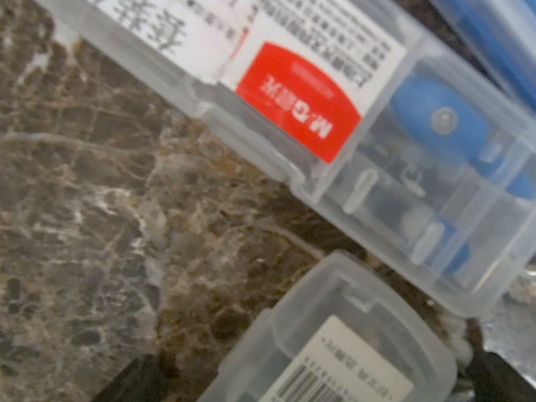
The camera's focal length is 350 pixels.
The gripper-frame vertical offset from the gripper line to the red-sticker case @ <293, 101> comes out to 7 cm up.
